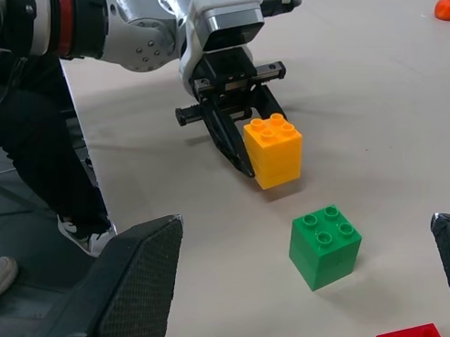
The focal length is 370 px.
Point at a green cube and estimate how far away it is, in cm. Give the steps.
Pixel: (325, 242)
Opposite edges: (309, 213), (340, 278)
Size in pixels = √((340 - 309)² + (278 - 213)²) = 72 px
Physical size ≈ 4.4 cm
Depth = focal length × physical size / size in pixels = 370 × 4.4 / 72 = 22.6 cm
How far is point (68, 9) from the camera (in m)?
0.259
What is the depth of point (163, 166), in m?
0.301
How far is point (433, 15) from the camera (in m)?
0.603
